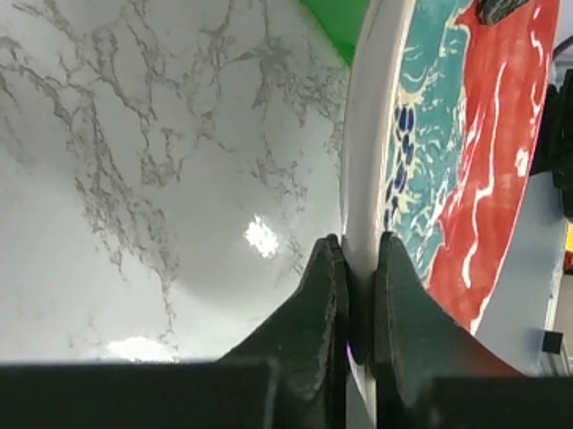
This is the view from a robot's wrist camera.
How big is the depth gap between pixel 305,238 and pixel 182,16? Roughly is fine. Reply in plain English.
By about 78 mm.
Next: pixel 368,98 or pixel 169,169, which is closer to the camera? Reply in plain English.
Pixel 368,98 sits closer.
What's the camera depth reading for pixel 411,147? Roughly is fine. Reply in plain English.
Estimated at 180 mm.
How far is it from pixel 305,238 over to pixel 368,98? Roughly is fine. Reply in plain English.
approx 172 mm
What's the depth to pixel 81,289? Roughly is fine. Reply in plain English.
It's roughly 184 mm from the lens.
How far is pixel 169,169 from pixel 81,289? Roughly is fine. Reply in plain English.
About 46 mm, straight-line.
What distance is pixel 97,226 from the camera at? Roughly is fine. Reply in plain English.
Approximately 185 mm.
